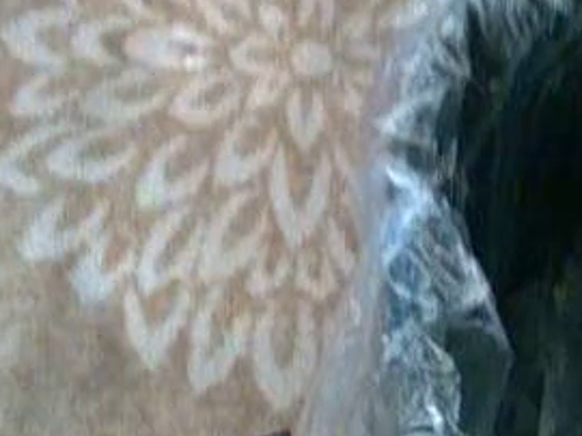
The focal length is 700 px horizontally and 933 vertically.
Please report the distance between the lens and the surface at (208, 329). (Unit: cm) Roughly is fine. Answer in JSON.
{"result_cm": 46}
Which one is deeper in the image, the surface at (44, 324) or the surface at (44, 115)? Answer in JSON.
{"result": "surface at (44, 115)"}
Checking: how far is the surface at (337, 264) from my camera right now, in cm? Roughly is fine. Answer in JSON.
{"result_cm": 48}
